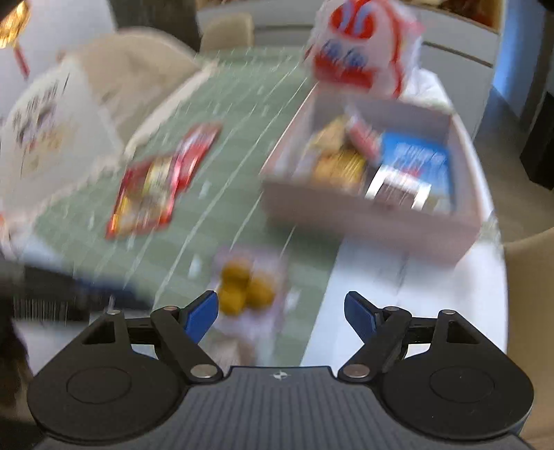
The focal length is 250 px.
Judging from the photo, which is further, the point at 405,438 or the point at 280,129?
the point at 280,129

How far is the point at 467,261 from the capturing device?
0.21 meters

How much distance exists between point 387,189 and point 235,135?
24.2 cm

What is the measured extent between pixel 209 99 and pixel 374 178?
40.0 centimetres

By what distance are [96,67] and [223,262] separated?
2.213 ft

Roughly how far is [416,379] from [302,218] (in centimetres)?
20.1

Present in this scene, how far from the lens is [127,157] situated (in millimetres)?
375

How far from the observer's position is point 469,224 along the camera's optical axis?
16.9 cm

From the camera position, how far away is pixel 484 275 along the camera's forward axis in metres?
0.19

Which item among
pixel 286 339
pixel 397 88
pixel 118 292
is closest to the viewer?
pixel 118 292

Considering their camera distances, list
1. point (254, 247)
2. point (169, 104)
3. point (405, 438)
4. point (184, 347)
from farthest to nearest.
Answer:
point (169, 104)
point (254, 247)
point (184, 347)
point (405, 438)

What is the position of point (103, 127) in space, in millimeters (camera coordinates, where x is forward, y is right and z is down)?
(356, -321, -191)

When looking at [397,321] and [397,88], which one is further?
[397,88]

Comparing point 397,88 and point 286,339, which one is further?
point 397,88

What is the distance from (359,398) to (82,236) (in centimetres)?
38.6

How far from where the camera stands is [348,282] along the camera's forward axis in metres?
0.22

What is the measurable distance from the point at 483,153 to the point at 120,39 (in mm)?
2257

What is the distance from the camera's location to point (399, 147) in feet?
0.92

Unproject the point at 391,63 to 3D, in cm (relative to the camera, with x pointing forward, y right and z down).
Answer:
(29.6, 16.4, -25.1)

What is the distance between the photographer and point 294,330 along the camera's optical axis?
20.0 centimetres

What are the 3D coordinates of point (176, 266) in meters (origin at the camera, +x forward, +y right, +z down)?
(0.246, -0.106, 0.034)

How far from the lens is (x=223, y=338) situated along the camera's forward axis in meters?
0.20

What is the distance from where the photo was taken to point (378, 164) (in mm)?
270
